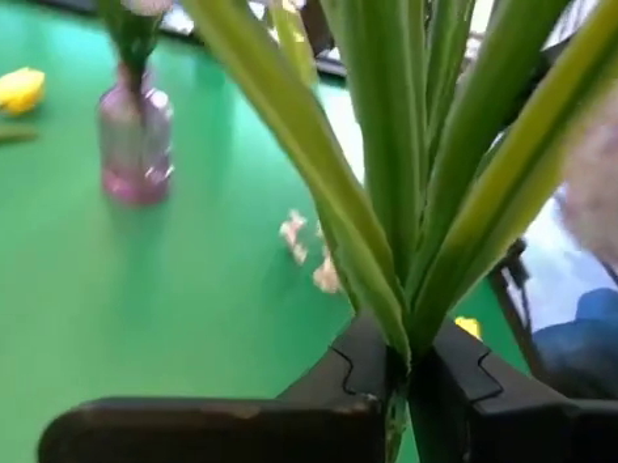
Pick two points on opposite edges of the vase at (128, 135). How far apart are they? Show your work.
Actual size ~ 6.0 cm
Edge pixels: (100, 135), (170, 135)
Size in pixels = 170 - 100 = 70 px
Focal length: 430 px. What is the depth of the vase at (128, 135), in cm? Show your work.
Distance from the camera = focal length * actual size / size in pixels = 430 * 6.0 / 70 = 36.9 cm
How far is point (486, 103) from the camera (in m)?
0.071
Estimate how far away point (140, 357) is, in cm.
31.5
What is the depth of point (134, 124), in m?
0.370
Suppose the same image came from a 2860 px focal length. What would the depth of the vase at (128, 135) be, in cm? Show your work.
Distance from the camera = focal length * actual size / size in pixels = 2860 * 6.0 / 70 = 245.1 cm
